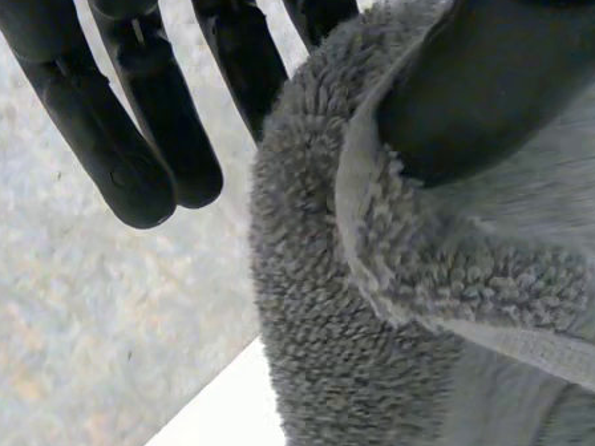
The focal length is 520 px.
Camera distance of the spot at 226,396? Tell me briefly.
The spot at 226,396 lies at roughly 0.614 metres from the camera.
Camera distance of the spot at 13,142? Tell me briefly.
The spot at 13,142 lies at roughly 0.571 metres from the camera.
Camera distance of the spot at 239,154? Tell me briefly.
The spot at 239,154 lies at roughly 0.693 metres from the camera.
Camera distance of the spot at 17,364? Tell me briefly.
The spot at 17,364 lies at roughly 0.573 metres from the camera.
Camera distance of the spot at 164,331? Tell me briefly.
The spot at 164,331 lies at roughly 0.647 metres from the camera.
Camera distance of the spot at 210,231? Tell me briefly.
The spot at 210,231 lies at roughly 0.675 metres from the camera.
